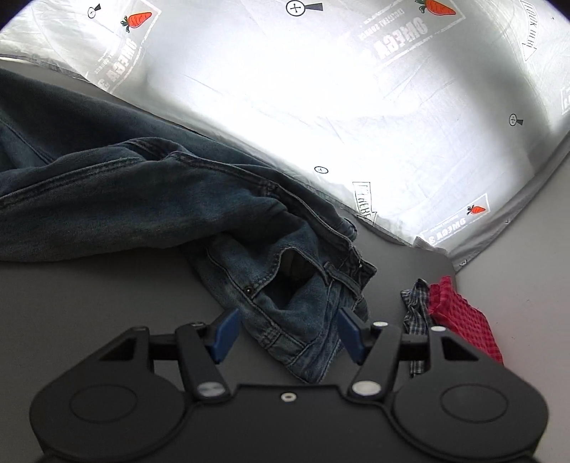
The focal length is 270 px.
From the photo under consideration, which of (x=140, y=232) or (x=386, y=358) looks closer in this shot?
(x=386, y=358)

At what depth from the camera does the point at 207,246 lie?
0.872 feet

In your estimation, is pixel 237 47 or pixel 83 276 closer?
pixel 83 276

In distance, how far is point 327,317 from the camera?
26.6 cm

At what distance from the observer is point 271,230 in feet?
0.94

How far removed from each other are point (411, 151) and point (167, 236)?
44.5 centimetres

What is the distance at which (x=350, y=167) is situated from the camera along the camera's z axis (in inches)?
19.23

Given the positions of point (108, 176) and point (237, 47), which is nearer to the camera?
point (108, 176)

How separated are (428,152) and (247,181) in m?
0.37

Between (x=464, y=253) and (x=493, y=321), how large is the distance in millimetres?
213

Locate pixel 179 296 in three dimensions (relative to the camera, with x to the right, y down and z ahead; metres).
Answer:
(-0.106, 0.047, 0.232)

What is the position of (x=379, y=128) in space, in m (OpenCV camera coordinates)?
(0.155, -0.208, 0.413)

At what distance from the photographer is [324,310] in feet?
0.85

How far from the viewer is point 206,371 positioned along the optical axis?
0.204ft

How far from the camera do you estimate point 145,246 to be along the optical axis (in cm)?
24.0

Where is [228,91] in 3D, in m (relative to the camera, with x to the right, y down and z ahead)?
(-0.103, -0.257, 0.375)

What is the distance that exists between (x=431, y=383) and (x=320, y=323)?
0.663 ft

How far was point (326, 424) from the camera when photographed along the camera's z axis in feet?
0.15

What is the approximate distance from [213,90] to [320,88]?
0.584 feet

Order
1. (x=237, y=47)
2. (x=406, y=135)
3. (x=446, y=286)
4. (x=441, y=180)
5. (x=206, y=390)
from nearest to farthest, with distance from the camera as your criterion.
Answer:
(x=206, y=390), (x=237, y=47), (x=446, y=286), (x=406, y=135), (x=441, y=180)

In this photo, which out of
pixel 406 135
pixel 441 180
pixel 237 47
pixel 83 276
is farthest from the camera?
pixel 441 180

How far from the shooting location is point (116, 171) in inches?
7.47

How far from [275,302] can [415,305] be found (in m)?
0.27
